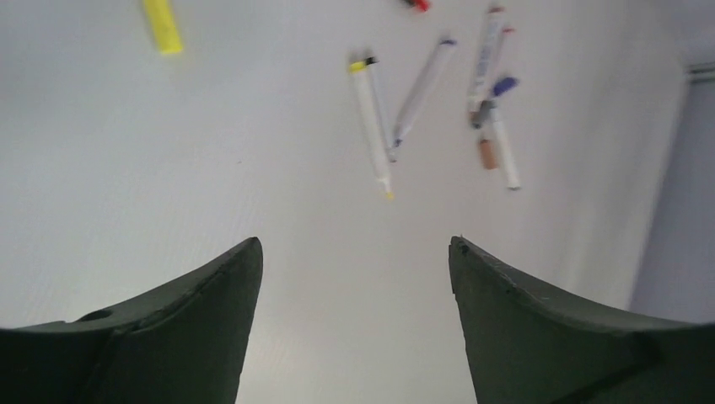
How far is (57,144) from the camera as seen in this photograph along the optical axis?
184 mm

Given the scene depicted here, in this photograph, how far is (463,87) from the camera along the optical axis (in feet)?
1.141

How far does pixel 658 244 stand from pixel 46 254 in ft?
3.009

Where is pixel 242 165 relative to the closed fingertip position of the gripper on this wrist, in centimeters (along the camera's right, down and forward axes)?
(-7.6, -4.3, 8.9)

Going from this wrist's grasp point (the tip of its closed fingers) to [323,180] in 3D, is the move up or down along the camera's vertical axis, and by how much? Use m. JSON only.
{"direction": "up", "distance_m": 0.035}

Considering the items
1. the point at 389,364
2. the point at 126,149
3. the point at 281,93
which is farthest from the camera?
the point at 389,364

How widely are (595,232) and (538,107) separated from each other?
0.836 feet

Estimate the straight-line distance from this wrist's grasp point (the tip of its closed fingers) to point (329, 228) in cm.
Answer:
13.4

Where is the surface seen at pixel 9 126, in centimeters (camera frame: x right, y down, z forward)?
(-16.9, -3.7, 17.4)

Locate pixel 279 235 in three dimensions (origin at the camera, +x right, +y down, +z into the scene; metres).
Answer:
(-0.057, 0.023, 0.259)

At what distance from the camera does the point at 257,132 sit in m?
0.242

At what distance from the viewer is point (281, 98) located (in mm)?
248

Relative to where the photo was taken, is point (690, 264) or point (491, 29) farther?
point (690, 264)

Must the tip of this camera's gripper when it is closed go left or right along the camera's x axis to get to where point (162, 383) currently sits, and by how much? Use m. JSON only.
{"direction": "left", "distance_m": 0.039}

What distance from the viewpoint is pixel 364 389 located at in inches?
12.74

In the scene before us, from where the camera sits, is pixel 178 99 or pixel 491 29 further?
pixel 491 29

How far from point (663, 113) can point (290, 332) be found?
2.496 feet

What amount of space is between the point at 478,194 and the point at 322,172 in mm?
187

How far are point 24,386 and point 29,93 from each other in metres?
0.190

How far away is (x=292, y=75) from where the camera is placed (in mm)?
250

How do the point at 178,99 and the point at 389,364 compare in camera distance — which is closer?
the point at 178,99

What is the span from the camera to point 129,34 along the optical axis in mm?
195

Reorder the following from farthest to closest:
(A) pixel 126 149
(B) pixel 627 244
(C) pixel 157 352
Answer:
(B) pixel 627 244 → (A) pixel 126 149 → (C) pixel 157 352

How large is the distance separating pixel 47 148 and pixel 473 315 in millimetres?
216

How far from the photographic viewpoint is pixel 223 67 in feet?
0.735

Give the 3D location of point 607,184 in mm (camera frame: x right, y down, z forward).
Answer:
(384, -29, 555)

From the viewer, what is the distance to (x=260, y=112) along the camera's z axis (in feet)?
0.791
